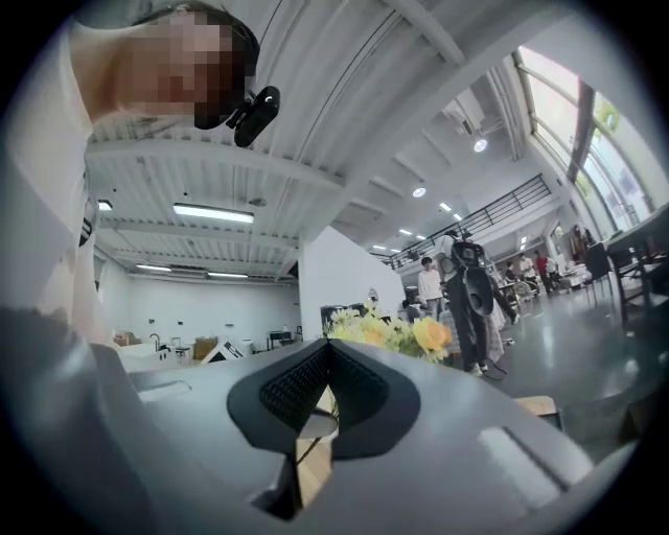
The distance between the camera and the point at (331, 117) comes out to 1.2 m.
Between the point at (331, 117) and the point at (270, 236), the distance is 2.6 m.
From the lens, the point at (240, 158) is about 1.4 m away.
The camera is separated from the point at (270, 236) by 3.3 m.
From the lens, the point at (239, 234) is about 3.0 m away.
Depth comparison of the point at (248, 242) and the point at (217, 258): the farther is the point at (217, 258).
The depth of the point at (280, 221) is 2.8 m.
